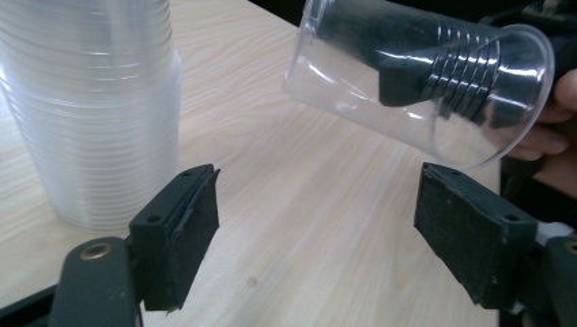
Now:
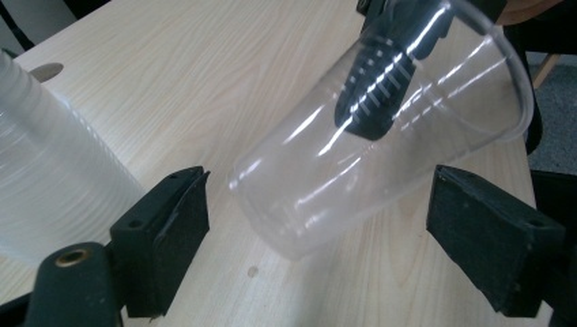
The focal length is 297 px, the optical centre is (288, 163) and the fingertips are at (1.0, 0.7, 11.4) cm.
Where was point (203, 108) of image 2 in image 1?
[242, 111]
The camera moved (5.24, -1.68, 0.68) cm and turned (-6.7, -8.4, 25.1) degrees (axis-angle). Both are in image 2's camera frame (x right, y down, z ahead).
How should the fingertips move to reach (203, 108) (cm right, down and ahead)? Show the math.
In image 1: (242, 111)
Lens distortion: small
With the camera's turn undone = (242, 111) rotated by (6.7, 8.4, -25.1) degrees = (259, 92)
Shift in x = 259 − 203 = 56 px
Pixels from centre = 259 − 288 = -29 px
Depth = (focal length × move right − pixels from centre × move ahead) ÷ shift = (297 × 5.24 − (-29) × 0.68) ÷ 56 = (1556.28 − (-19.72)) ÷ 56 = 1576 ÷ 56 = 28.1 cm
Right of the camera = (x − centre x) × depth ÷ focal length = (203 − 288) × 28.1 ÷ 297 = -8.0 cm
Down from the camera = (y − centre y) × depth ÷ focal length = (108 − 163) × 28.1 ÷ 297 = -5.2 cm
Offset = (right, down, depth) − fingertips = (-8.0, -5.2, 28.1) − (1.0, 0.7, 11.4) = (-9.0, -5.9, 16.7) cm
Between the fingers? no
